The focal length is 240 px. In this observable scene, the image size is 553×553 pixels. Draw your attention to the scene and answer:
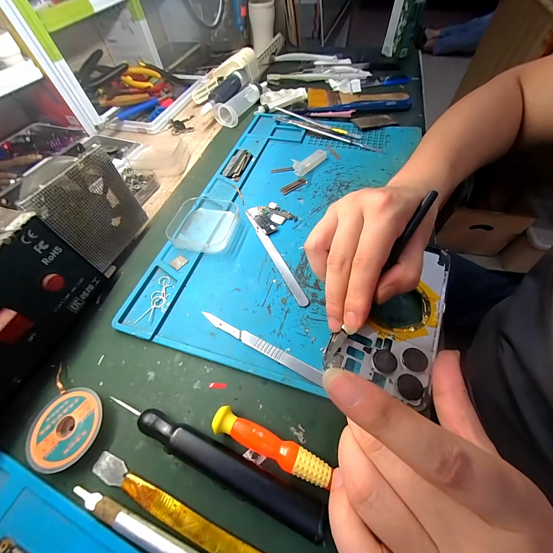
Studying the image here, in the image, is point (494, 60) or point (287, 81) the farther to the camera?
point (494, 60)

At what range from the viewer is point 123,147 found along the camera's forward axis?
356mm

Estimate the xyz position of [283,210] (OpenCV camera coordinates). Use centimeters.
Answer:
(0.8, -7.3, 26.5)

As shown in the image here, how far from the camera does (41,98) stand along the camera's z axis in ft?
1.126

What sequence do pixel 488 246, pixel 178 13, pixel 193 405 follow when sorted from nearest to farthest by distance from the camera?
1. pixel 193 405
2. pixel 178 13
3. pixel 488 246

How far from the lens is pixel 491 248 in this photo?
1061 mm

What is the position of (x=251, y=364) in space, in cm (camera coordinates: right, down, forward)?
(-1.9, 6.6, 17.9)

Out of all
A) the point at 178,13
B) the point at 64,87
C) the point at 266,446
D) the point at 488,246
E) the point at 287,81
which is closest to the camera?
the point at 266,446

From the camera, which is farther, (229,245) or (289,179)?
(289,179)

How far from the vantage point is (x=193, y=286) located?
0.219 metres

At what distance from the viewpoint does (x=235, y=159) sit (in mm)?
316

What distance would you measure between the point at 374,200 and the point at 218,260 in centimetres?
14.7

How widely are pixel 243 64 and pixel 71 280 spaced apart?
1.409 feet

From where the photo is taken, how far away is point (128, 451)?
0.155 metres

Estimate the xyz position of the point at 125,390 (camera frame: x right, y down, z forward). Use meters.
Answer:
(-0.111, 0.084, 0.176)

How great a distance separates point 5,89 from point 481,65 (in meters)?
1.212

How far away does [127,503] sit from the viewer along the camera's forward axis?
0.138m

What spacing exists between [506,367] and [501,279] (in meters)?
0.277

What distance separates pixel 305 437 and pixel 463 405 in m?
0.098

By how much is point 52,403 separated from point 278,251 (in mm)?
203

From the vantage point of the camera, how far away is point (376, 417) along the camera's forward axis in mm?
86

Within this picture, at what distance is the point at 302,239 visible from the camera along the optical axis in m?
0.243

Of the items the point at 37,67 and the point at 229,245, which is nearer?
the point at 229,245
